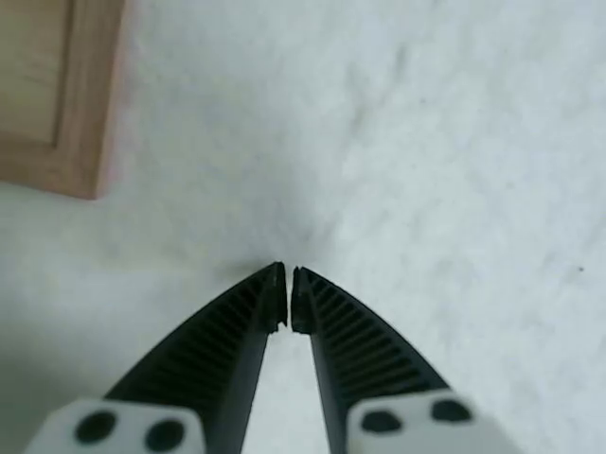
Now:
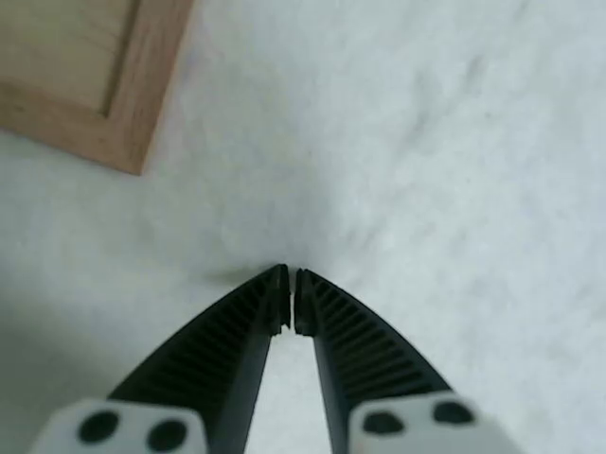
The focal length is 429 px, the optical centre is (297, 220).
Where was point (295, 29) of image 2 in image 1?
[225, 43]
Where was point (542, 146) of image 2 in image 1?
[480, 122]
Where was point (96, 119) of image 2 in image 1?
[45, 152]
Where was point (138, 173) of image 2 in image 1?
[94, 197]
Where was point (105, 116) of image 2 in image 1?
[54, 148]
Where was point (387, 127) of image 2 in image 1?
[328, 123]
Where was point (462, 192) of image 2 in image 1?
[411, 176]
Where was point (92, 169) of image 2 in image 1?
[51, 201]
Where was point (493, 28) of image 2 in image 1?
[414, 17]
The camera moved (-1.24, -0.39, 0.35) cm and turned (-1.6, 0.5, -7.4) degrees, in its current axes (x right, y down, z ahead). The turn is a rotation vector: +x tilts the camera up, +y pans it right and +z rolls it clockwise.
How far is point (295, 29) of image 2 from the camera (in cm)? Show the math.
Match in image 1: (225, 43)
Lens distortion: small
With the camera's turn undone = (225, 43) rotated by (1.6, -0.5, 7.4) degrees = (245, 20)
Disparity in x = 245 - 295 = -50 px
Pixels from centre = 245 - 297 = -52 px
Depth = (focal length * move right - pixels from centre * move ahead) / disparity = (429 * (-1.24) - (-52) * 0.35) / (-50) = (-531.96 - (-18.2)) / (-50) = -513.76 / (-50) = 10.3 cm
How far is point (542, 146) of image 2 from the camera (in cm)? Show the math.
Match in image 1: (480, 122)
Lens distortion: small
With the camera's turn undone = (480, 122) rotated by (1.6, -0.5, 7.4) degrees = (489, 134)
Disparity in x = 489 - 542 = -53 px
Pixels from centre = 489 - 297 = 192 px
Depth = (focal length * move right - pixels from centre * move ahead) / disparity = (429 * (-1.24) - 192 * 0.35) / (-53) = (-531.96 - 67.2) / (-53) = -599.16 / (-53) = 11.3 cm
